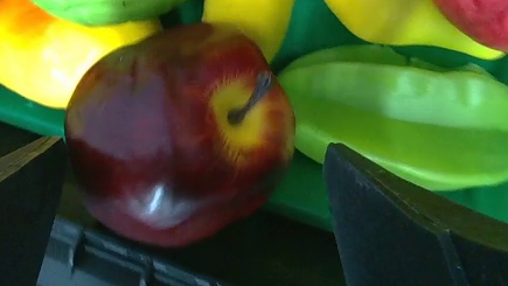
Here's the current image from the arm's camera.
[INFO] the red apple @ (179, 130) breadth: 73 mm
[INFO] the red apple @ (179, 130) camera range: 131 mm
